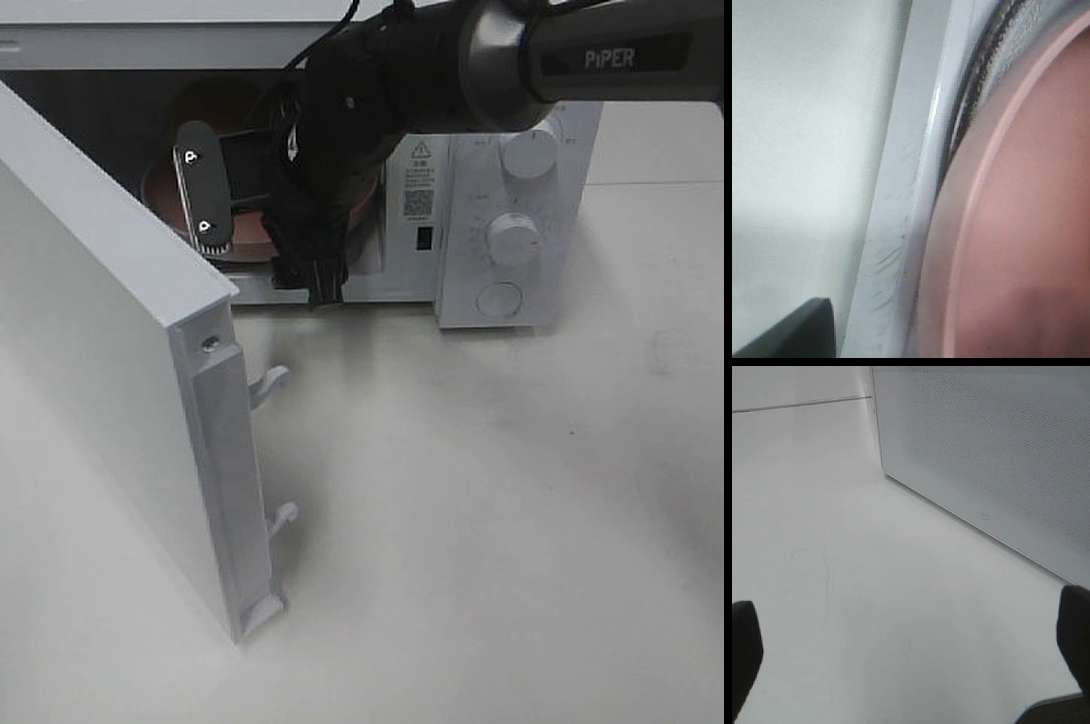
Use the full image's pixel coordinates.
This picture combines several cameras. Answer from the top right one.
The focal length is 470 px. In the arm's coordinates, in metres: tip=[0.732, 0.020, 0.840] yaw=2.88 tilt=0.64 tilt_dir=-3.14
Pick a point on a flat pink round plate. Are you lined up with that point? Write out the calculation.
Flat pink round plate: pixel (1025, 266)
Going straight down, the gripper lands at: (908, 287)
Offset right in the picture ≈ 0.046 m
Offset up in the picture ≈ 0.000 m
Picture right, in the arm's axes = (cos(yaw), sin(yaw)) = (cos(2.88), sin(2.88)) = (-0.966, 0.259)
Picture up, in the arm's axes = (-sin(yaw), cos(yaw)) = (-0.259, -0.966)
Move = offset right × picture right + offset up × picture up = 0.046 × (-0.966, 0.259) + 0.000 × (-0.259, -0.966) = (-0.044, 0.012) m
Target = tip + move = (0.732, 0.020) + (-0.044, 0.012) = (0.688, 0.032) m
Distance to move = √((-0.044)² + 0.012²) = 0.046 m
Lined up (within 0.02 m)? 0.046 ≥ 0.02, so no
